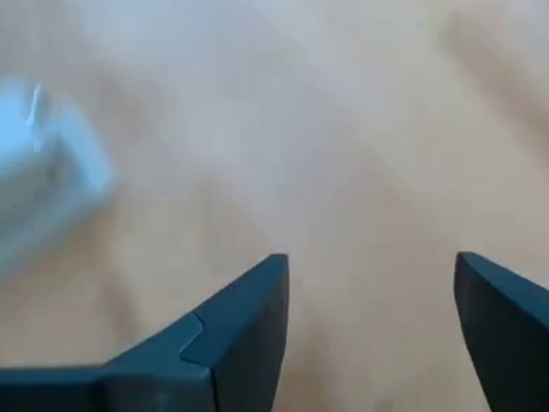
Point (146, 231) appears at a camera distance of 15.6 cm.
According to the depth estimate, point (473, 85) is 14.9 cm from the camera.
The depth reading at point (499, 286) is 8.0 cm.
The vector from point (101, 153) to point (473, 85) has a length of 13.1 cm.
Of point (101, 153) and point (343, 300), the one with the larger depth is point (101, 153).
